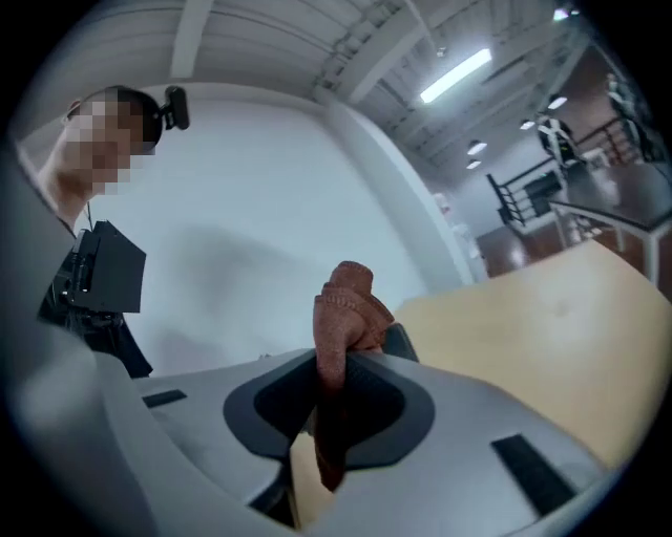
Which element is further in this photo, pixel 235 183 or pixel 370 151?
pixel 370 151

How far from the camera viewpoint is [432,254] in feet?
3.897

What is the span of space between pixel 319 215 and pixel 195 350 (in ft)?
2.501

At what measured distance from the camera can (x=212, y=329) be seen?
39.3 cm

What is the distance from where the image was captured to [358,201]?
106.2 centimetres

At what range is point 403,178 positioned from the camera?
1.113m

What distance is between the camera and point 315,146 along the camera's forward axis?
103.7 cm

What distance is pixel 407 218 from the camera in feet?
3.969

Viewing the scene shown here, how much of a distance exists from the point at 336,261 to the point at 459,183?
17.637ft

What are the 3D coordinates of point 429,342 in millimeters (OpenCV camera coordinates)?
(324, 256, 466)

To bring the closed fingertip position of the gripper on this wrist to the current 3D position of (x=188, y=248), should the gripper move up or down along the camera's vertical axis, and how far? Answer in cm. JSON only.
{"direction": "up", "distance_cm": 11.8}

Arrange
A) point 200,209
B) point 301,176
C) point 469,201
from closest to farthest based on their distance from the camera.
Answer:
point 200,209 → point 301,176 → point 469,201

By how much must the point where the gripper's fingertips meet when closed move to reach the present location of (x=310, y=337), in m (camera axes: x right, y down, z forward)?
(-0.086, 0.206, 0.452)

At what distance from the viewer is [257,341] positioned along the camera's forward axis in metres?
0.458

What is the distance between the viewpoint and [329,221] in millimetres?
820

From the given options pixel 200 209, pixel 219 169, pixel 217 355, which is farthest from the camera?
pixel 219 169

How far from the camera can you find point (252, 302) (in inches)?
19.28

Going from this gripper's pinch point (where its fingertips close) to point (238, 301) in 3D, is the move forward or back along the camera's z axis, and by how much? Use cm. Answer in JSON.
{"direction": "forward", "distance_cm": 36.0}

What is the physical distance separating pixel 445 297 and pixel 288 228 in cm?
79.5

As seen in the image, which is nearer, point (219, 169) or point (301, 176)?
point (219, 169)

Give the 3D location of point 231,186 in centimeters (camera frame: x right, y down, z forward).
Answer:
(-44.6, -35.1, 56.7)

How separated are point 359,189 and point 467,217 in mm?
4717

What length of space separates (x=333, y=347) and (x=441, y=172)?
5762 millimetres

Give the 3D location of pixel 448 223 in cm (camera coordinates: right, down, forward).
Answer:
(134.7, -52.0, 161.4)

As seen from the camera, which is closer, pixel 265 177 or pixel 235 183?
pixel 235 183

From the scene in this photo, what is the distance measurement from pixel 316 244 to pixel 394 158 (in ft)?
3.695

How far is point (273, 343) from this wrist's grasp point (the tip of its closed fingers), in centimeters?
47.1
